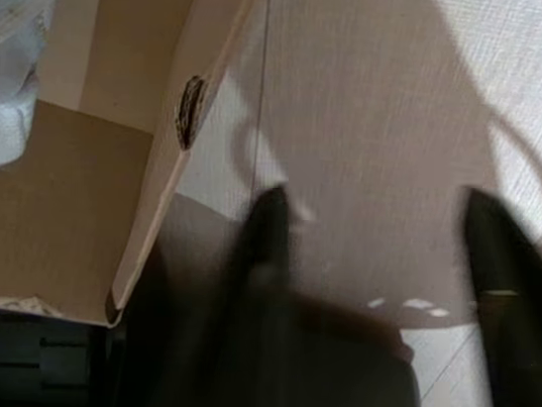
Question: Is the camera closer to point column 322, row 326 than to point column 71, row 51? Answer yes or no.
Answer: No.

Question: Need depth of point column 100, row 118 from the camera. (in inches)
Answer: 14.7 inches.

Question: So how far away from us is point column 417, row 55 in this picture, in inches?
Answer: 12.8 inches.

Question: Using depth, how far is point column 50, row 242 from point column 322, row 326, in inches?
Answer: 11.2 inches.

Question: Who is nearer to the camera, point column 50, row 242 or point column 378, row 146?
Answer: Point column 50, row 242.

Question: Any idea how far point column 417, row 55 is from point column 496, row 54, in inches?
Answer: 1.5 inches.

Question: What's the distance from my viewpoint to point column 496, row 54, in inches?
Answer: 12.6 inches.

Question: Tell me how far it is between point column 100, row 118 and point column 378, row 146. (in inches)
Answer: 6.3 inches.

